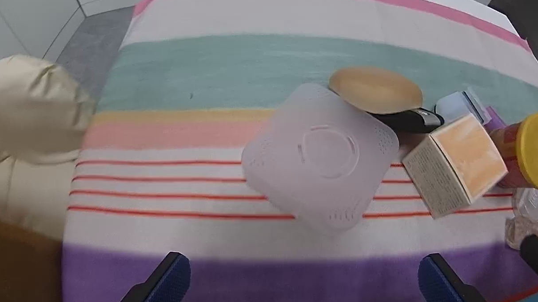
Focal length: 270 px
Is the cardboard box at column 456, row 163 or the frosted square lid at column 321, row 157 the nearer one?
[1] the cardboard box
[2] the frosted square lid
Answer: [1]
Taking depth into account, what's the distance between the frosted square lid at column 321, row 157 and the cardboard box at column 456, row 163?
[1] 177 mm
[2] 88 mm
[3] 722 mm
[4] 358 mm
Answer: [2]
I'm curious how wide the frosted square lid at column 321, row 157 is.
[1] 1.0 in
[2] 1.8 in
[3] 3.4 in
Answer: [3]
